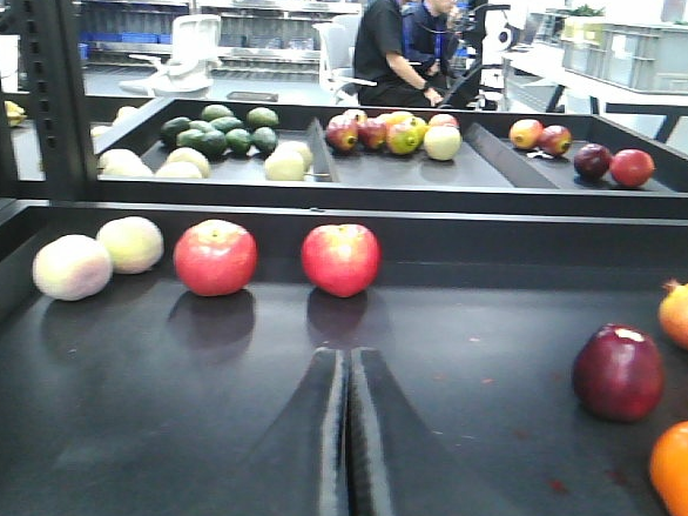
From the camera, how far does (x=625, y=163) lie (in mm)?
1175

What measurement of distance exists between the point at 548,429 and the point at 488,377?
84 mm

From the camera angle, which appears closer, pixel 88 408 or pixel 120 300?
pixel 88 408

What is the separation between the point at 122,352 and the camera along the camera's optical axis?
613 millimetres

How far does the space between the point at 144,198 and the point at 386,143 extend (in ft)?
2.381

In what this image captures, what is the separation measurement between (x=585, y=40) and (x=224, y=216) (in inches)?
86.37

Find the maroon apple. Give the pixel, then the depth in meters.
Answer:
[618, 373], 0.509 meters

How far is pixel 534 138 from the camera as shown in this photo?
4.819ft

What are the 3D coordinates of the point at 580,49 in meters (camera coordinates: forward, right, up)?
(2.482, 1.009, 0.889)

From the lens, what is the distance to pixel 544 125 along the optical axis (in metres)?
1.597

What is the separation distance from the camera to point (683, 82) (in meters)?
2.011

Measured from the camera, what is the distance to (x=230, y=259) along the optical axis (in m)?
0.697

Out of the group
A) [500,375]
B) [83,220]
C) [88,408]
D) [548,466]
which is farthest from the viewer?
[83,220]

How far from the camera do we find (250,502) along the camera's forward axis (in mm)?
67

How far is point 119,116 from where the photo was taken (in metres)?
1.469

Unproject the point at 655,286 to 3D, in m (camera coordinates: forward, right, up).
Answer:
(0.811, 0.431, -0.039)

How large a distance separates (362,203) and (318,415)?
2.795ft

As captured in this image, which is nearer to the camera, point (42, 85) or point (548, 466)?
point (548, 466)
